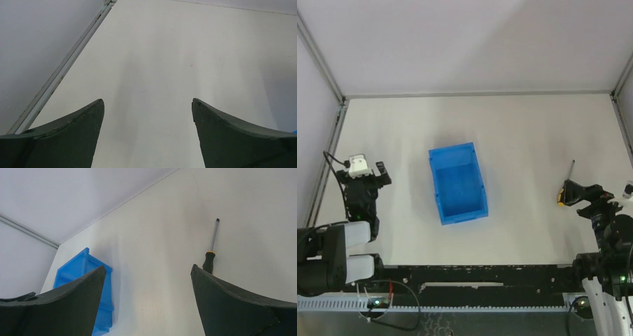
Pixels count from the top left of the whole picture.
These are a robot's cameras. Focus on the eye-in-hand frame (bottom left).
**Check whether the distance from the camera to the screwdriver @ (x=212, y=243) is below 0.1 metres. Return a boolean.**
False

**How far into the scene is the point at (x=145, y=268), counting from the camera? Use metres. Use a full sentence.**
In camera coordinates, the point at (x=145, y=268) has a depth of 0.428 metres.

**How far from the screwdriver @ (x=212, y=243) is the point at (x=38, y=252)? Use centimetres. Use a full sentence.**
The real-world distance between the point at (x=38, y=252) and the screwdriver @ (x=212, y=243) is approximately 98.3 centimetres.

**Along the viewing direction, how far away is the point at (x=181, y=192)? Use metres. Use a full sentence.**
The point at (x=181, y=192) lies at roughly 0.516 metres from the camera.

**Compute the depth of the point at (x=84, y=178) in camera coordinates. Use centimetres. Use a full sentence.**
The estimated depth of the point at (x=84, y=178) from the camera is 64.1 centimetres.

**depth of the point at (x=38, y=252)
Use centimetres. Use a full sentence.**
In camera coordinates, the point at (x=38, y=252) has a depth of 89.8 centimetres.

